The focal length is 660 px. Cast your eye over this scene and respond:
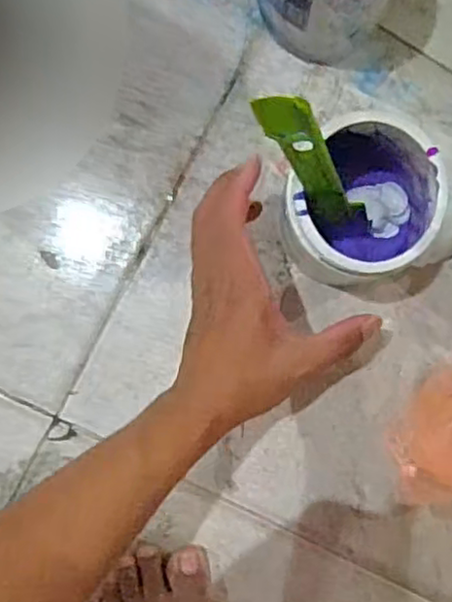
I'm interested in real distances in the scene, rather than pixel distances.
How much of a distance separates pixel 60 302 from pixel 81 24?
21.3cm

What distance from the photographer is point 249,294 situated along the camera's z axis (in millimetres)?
414

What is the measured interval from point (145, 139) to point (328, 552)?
0.373 meters

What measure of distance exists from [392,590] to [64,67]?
506 mm

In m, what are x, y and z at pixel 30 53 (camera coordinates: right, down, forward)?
(-0.144, -0.185, 0.554)

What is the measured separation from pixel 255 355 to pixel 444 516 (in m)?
0.265

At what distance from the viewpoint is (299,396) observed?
0.543m

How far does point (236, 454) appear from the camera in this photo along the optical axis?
54.4 cm

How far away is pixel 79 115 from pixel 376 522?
1.344 feet

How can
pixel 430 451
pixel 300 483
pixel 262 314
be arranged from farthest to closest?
pixel 300 483 → pixel 430 451 → pixel 262 314

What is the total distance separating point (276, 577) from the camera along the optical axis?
538 mm

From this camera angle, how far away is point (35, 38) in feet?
1.812

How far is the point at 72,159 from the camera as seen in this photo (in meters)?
0.553

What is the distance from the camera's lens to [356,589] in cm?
53.7

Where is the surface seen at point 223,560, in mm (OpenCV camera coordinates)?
(-2, 221, 544)

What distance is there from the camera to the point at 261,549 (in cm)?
54.0

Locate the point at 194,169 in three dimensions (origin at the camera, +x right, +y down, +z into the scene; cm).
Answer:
(-2.2, -10.3, 55.1)

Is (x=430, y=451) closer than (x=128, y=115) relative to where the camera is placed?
Yes

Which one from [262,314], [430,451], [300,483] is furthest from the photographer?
[300,483]

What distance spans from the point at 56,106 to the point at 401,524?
1.446 ft

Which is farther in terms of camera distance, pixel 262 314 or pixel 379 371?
pixel 379 371

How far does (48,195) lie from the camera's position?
554 mm
